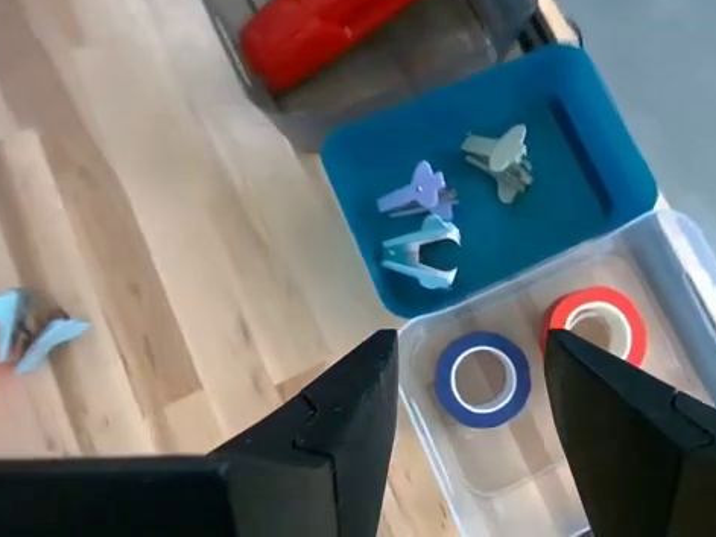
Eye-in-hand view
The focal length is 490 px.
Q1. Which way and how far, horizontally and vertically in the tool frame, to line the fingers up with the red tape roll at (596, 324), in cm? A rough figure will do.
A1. 9cm right and 9cm down

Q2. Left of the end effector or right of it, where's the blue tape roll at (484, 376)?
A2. right

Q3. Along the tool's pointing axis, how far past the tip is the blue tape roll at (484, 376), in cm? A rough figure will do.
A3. about 19cm

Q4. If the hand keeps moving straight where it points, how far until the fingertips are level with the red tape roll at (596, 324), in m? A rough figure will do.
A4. about 0.19m

